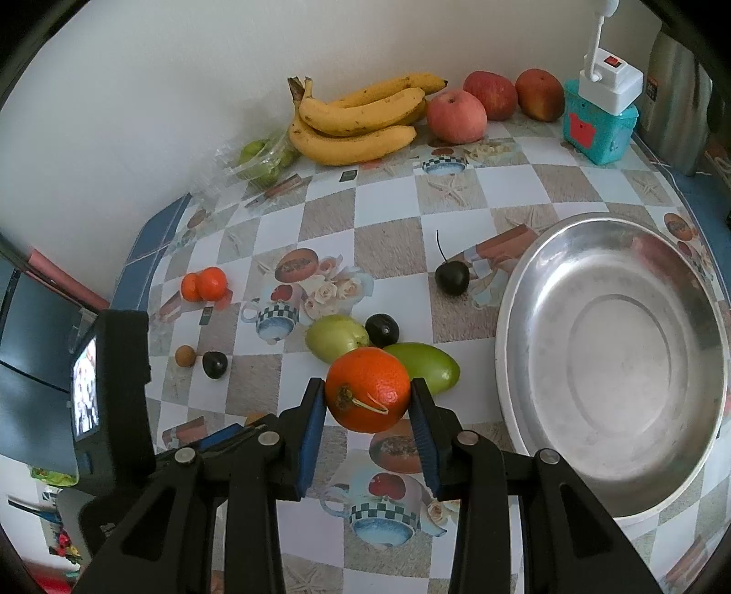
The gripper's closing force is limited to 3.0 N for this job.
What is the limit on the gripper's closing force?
3.0 N
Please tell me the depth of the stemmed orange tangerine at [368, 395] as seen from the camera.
It's about 10.2 cm away.
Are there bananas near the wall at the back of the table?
Yes, a bunch of bananas lies near the wall.
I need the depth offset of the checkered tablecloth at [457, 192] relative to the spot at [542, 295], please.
That's about 6.7 cm.
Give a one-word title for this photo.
Fruit
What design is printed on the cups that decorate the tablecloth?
Checks and a red fruit
